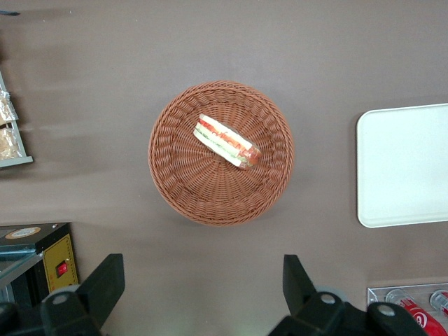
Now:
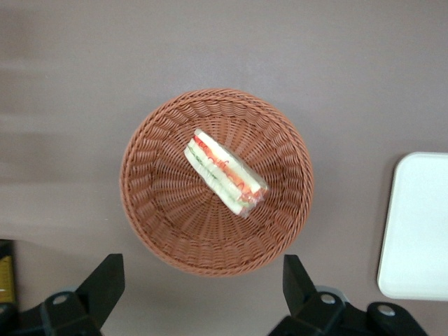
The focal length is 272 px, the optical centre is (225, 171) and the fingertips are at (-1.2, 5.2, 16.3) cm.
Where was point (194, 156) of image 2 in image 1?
[202, 134]
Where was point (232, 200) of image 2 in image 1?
[233, 157]
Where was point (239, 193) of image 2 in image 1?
[237, 151]
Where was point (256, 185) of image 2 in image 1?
[249, 144]
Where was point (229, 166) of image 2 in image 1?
[228, 135]
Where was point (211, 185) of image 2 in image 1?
[216, 151]
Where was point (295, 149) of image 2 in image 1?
[276, 118]
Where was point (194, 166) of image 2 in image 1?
[203, 141]
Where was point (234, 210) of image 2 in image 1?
[235, 164]
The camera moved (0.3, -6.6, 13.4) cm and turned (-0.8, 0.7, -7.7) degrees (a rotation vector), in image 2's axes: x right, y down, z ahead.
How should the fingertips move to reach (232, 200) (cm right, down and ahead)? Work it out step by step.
Same point in image 1: (233, 157)
Lens distortion: small
Without the rotation = (233, 157) rotated by (0.8, -0.7, 7.7) degrees = (232, 154)
Disparity in y = 154 - 200 = -46 px
Pixels from centre = 154 - 171 = -17 px
Depth = (focal length * move down - pixels from centre * move ahead) / disparity = (272 * (-6.6) - (-17) * 13.4) / (-46) = (-1795.2 - (-227.8)) / (-46) = -1567.4 / (-46) = 34.1 cm
Right of the camera = (x - centre x) * depth / focal length = (232 - 225) * 34.1 / 272 = 0.9 cm
Down from the camera = (y - centre y) * depth / focal length = (200 - 171) * 34.1 / 272 = 3.6 cm
From the fingertips = (right, down, depth) - fingertips = (0.9, 3.6, 34.1) - (-1.2, 5.2, 16.3) = (2.1, -1.6, 17.8) cm
Between the fingers? no
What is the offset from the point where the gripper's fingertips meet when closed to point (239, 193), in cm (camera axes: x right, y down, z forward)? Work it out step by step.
Same point in image 1: (237, 151)
Lens distortion: small
Without the rotation = (237, 151) rotated by (0.8, -0.7, 7.7) degrees = (237, 149)
Disparity in y = 149 - 193 = -44 px
Pixels from centre = 149 - 171 = -22 px
Depth = (focal length * move down - pixels from centre * move ahead) / disparity = (272 * (-6.6) - (-22) * 13.4) / (-44) = (-1795.2 - (-294.8)) / (-44) = -1500.4 / (-44) = 34.1 cm
Right of the camera = (x - centre x) * depth / focal length = (239 - 225) * 34.1 / 272 = 1.8 cm
Down from the camera = (y - centre y) * depth / focal length = (193 - 171) * 34.1 / 272 = 2.8 cm
From the fingertips = (right, down, depth) - fingertips = (1.8, 2.8, 34.1) - (-1.2, 5.2, 16.3) = (3.0, -2.4, 17.8) cm
Between the fingers? no
